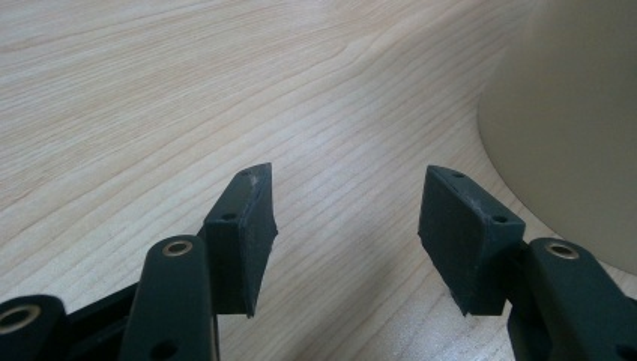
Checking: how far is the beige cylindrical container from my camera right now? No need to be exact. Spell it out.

One hundred sixteen millimetres.

